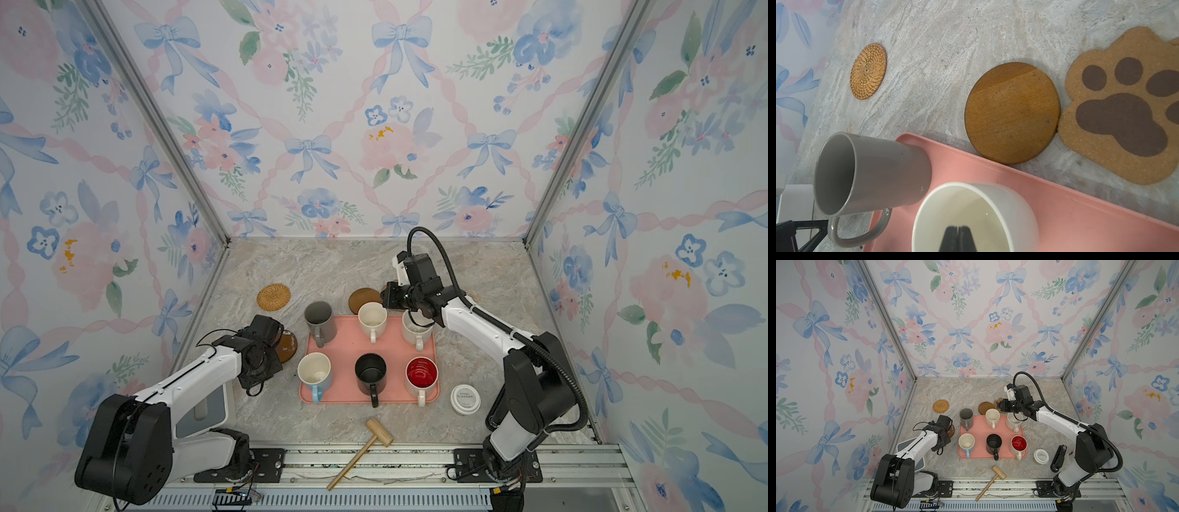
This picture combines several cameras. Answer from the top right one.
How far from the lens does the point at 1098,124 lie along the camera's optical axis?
214 millimetres

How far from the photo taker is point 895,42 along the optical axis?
391mm

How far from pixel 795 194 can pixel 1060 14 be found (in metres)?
0.53

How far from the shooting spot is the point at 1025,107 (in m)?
0.24

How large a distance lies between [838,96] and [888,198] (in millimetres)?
331

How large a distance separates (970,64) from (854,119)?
0.27 metres

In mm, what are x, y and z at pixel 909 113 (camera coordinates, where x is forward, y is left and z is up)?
(341, 109, 19)

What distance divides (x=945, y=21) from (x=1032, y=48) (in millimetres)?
153

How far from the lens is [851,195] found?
7.80 inches

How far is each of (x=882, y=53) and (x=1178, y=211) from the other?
43.7 centimetres

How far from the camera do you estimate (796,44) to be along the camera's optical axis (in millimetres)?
521

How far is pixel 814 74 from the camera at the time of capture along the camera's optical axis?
0.57m

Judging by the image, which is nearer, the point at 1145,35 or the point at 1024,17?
the point at 1145,35

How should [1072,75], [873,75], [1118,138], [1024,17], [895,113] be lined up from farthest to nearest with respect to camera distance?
[873,75] → [895,113] → [1024,17] → [1072,75] → [1118,138]

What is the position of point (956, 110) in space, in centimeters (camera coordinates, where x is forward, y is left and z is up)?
(29.9, 3.0, 2.0)

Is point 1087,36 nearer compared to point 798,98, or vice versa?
point 1087,36

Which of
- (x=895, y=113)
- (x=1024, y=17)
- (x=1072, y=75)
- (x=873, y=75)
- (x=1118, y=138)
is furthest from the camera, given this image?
(x=873, y=75)

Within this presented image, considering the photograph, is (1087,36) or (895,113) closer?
(1087,36)

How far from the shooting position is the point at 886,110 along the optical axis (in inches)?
14.61

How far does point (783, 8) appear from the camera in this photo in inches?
19.01

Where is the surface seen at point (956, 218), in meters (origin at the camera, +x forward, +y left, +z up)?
(0.211, 0.021, -0.081)

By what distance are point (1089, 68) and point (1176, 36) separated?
67 mm

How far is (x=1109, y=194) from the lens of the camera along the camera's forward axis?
0.682 feet
